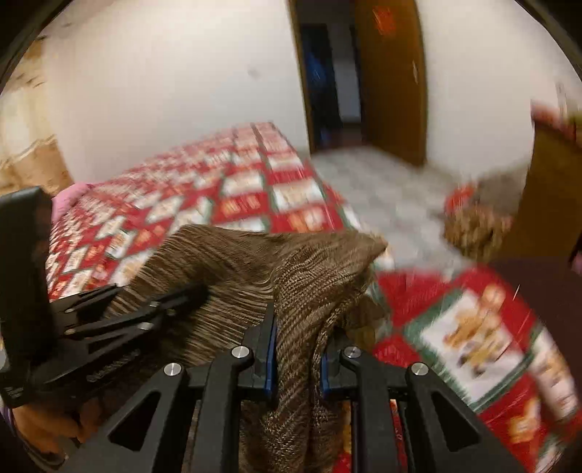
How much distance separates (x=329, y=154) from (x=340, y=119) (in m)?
1.580

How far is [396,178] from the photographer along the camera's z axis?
5.821 ft

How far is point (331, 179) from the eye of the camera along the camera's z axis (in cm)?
188.3

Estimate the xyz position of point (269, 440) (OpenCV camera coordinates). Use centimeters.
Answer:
(-1.1, 8.5, 7.5)

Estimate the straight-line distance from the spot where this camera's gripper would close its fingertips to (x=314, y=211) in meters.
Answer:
0.220

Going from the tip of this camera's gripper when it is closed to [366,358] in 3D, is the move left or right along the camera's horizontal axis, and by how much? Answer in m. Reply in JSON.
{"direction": "right", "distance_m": 0.027}

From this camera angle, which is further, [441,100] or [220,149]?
[441,100]

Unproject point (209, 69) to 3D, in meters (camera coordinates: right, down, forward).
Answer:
(-0.756, -1.647, 1.425)

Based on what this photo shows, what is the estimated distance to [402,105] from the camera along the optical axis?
1.589 metres

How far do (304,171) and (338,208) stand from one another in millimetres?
173

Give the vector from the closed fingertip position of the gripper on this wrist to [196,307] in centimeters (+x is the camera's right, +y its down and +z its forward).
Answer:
(-7.1, 0.4, 1.9)

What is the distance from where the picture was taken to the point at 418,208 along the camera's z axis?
137.4 centimetres

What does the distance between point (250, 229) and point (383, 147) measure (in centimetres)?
246.6

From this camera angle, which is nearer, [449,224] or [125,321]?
[125,321]

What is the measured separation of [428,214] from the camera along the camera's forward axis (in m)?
1.306

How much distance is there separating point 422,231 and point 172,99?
227.3cm

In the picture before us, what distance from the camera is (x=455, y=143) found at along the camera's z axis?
4.206 feet

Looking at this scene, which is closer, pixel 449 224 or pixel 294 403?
pixel 294 403

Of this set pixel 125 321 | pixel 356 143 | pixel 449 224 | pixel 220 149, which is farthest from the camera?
pixel 356 143

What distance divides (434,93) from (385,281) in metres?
1.990

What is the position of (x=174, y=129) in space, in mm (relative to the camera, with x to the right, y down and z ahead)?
(-1102, -1132, 1641)

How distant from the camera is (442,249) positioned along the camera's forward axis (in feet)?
3.455

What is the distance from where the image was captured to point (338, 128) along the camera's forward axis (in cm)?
341.4

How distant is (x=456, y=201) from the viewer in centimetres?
113.6

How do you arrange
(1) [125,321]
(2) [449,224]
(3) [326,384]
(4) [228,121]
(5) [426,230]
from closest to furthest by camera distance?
1. (3) [326,384]
2. (1) [125,321]
3. (2) [449,224]
4. (5) [426,230]
5. (4) [228,121]

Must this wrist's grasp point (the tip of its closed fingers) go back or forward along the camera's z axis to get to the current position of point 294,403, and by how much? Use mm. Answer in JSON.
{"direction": "back", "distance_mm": 50}

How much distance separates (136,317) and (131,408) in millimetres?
82
